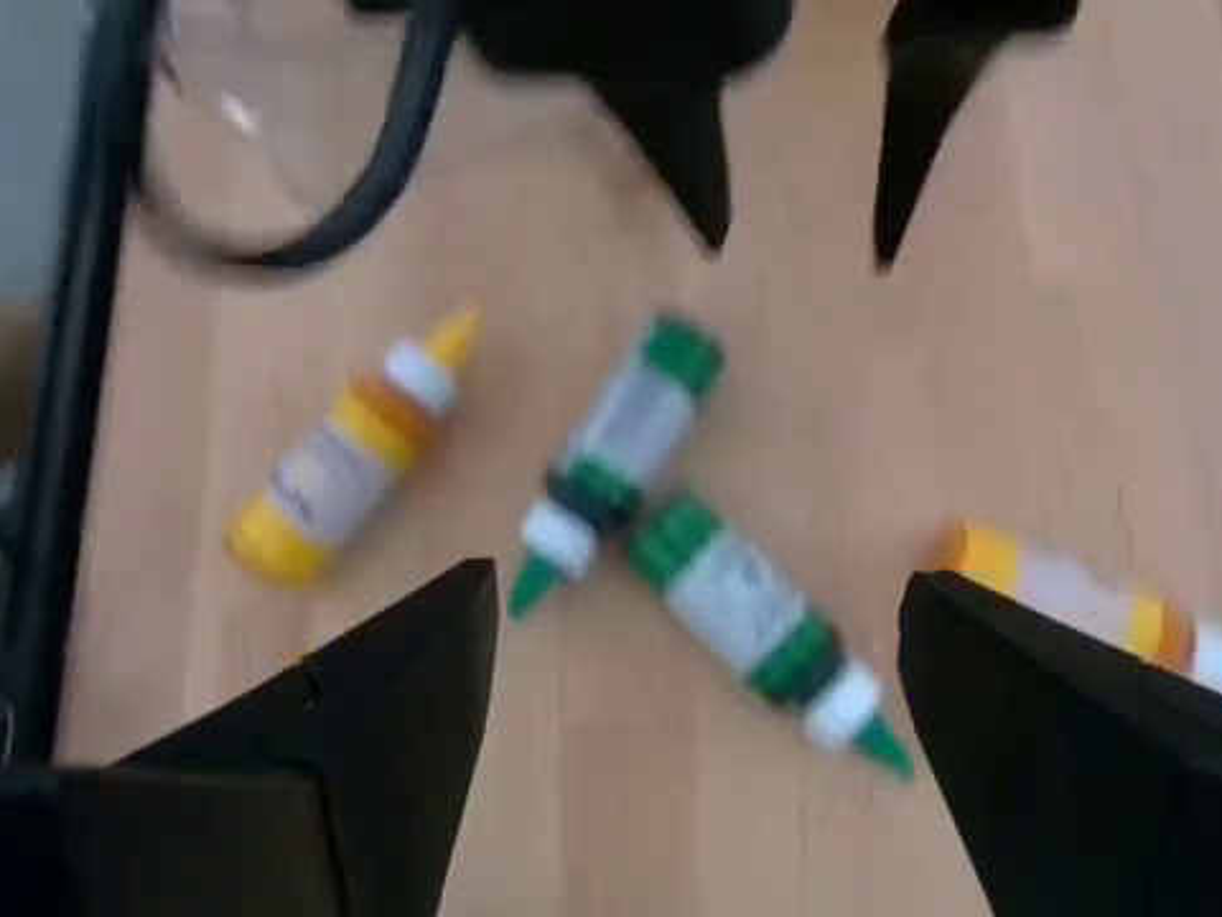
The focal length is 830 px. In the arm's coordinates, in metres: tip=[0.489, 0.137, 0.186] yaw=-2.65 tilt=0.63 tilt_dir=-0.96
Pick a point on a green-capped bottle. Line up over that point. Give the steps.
Green-capped bottle: pixel (739, 602)
Where the gripper would land: (699, 651)
Error right in the image ≈ 0.013 m
Error up in the image ≈ 0.014 m
Image right, in the arm's axes = (cos(yaw), sin(yaw)) = (cos(-2.65), sin(-2.65)) = (-0.882, -0.472)
Image up, in the arm's axes = (-sin(yaw), cos(yaw)) = (0.472, -0.882)
Move = error right × image right + error up × image up = 0.013 × (-0.882, -0.472) + 0.014 × (0.472, -0.882) = (-0.005, -0.018) m
New position = tip + move = (0.489, 0.137) + (-0.005, -0.018) = (0.484, 0.119) m
Distance to move = √((-0.005)² + (-0.018)²) = 0.019 m
Lined up before moving (within 0.02 m)? 0.019 < 0.02, so yes
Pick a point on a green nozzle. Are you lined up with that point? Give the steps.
Green nozzle: pixel (879, 747)
Where the gripper would land: (699, 651)
Error right in the image ≈ 0.057 m
Error up in the image ≈ -0.031 m
Image right, in the arm's axes = (cos(yaw), sin(yaw)) = (cos(-2.65), sin(-2.65)) = (-0.882, -0.472)
Image up, in the arm's axes = (-sin(yaw), cos(yaw)) = (0.472, -0.882)
Move = error right × image right + error up × image up = 0.057 × (-0.882, -0.472) + (-0.031) × (0.472, -0.882) = (-0.065, 0.000) m
New position = tip + move = (0.489, 0.137) + (-0.065, 0.000) = (0.424, 0.137) m
Distance to move = √((-0.065)² + 0.000²) = 0.065 m
Lined up (within 0.02 m)? 0.065 ≥ 0.02, so no
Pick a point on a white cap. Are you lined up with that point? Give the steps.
White cap: pixel (558, 536)
Where the gripper would land: (699, 651)
Error right in the image ≈ -0.047 m
Error up in the image ≈ 0.038 m
Image right, in the arm's axes = (cos(yaw), sin(yaw)) = (cos(-2.65), sin(-2.65)) = (-0.882, -0.472)
Image up, in the arm's axes = (-sin(yaw), cos(yaw)) = (0.472, -0.882)
Move = error right × image right + error up × image up = -0.047 × (-0.882, -0.472) + 0.038 × (0.472, -0.882) = (0.059, -0.011) m
New position = tip + move = (0.489, 0.137) + (0.059, -0.011) = (0.548, 0.126) m
Distance to move = √(0.059² + (-0.011)²) = 0.060 m
Lined up (within 0.02 m)? 0.060 ≥ 0.02, so no
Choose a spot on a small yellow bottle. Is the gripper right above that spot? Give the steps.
Small yellow bottle: pixel (337, 472)
Where the gripper would land: (699, 651)
Error right in the image ≈ -0.124 m
Error up in the image ≈ 0.058 m
Image right, in the arm's axes = (cos(yaw), sin(yaw)) = (cos(-2.65), sin(-2.65)) = (-0.882, -0.472)
Image up, in the arm's axes = (-sin(yaw), cos(yaw)) = (0.472, -0.882)
Move = error right × image right + error up × image up = -0.124 × (-0.882, -0.472) + 0.058 × (0.472, -0.882) = (0.137, 0.007) m
New position = tip + move = (0.489, 0.137) + (0.137, 0.007) = (0.626, 0.144) m
Distance to move = √(0.137² + 0.007²) = 0.137 m
Lined up (within 0.02 m)? 0.137 ≥ 0.02, so no
